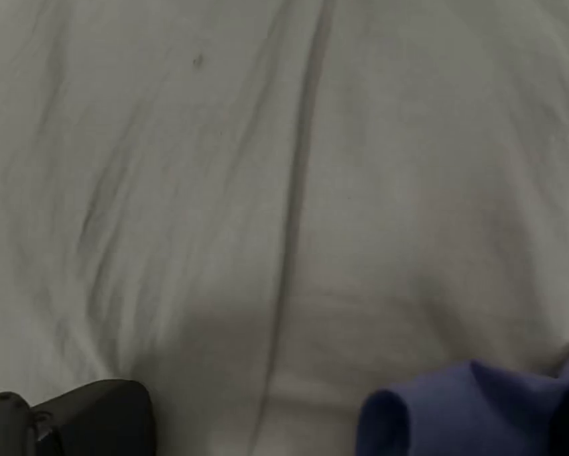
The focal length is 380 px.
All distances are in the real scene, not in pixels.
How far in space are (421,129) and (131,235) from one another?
0.075 meters

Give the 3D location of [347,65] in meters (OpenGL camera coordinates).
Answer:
(0.016, 0.043, -0.094)

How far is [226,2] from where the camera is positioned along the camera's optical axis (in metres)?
0.107

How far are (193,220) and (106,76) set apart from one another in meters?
0.056

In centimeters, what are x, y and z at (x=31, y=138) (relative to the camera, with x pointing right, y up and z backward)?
(-7.8, 2.5, -9.9)

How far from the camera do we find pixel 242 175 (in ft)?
0.288

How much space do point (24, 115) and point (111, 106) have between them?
35mm

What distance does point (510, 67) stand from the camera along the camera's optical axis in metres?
0.090

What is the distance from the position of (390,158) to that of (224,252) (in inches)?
1.73

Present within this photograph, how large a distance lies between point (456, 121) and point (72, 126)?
0.346 feet

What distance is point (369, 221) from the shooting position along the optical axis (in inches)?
3.31

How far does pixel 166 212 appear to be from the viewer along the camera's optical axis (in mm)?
87

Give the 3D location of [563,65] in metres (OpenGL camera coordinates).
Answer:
(0.086, 0.052, -0.090)

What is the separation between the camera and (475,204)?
0.082 m

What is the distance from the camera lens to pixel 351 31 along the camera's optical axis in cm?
9.8

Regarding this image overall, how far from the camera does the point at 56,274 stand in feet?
0.292

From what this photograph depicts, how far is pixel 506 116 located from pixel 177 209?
8.7cm

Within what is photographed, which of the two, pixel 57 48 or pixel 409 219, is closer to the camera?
pixel 409 219

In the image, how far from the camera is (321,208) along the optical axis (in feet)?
0.281
